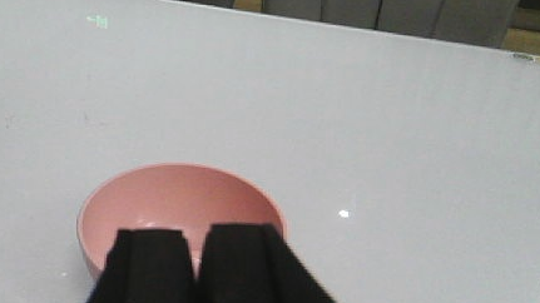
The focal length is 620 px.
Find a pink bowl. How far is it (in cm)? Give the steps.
Location: (187, 199)
Opposite edges: (78, 223), (277, 209)
Span in the image = √((277 - 78)² + (223 - 209)²) = 199 px
True span ≈ 13.4 cm
Depth = focal length × true span / span in the image = 620 × 13.4 / 199 = 41.7 cm
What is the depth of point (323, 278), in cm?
44.3
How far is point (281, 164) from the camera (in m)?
0.573
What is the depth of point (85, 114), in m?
0.634
